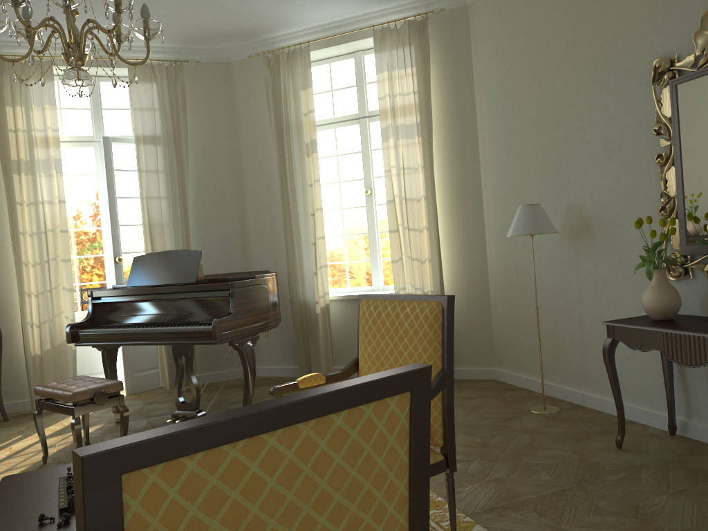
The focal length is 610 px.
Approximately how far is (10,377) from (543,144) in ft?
17.7

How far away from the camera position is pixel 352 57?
21.3 feet

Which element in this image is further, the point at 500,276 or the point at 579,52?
the point at 500,276

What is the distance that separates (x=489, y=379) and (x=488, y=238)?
1320 millimetres

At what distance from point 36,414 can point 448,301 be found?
319 centimetres

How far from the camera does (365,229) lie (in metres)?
6.56

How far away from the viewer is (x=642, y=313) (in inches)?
160

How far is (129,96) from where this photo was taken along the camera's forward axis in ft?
22.0

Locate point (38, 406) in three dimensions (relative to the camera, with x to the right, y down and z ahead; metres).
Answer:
(-2.20, 0.99, 4.28)

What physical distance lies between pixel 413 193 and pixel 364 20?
1.80 metres

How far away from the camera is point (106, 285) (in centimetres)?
660

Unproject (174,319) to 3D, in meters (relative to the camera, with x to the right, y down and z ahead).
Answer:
(-1.40, 0.42, 4.79)

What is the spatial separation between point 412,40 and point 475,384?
3.24m

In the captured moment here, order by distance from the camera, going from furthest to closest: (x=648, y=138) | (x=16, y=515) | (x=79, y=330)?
(x=79, y=330), (x=648, y=138), (x=16, y=515)

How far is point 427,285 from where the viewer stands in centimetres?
577

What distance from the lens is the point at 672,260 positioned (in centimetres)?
349

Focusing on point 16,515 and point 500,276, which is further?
point 500,276

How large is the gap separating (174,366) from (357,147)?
2.99 m

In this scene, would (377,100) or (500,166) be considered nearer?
(500,166)

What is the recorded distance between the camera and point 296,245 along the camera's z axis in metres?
6.37

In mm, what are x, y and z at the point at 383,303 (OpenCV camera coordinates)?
(145, 190, 3034)

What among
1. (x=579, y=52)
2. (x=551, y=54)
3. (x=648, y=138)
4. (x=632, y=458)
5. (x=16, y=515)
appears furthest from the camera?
(x=551, y=54)

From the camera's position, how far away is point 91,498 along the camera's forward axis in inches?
32.2
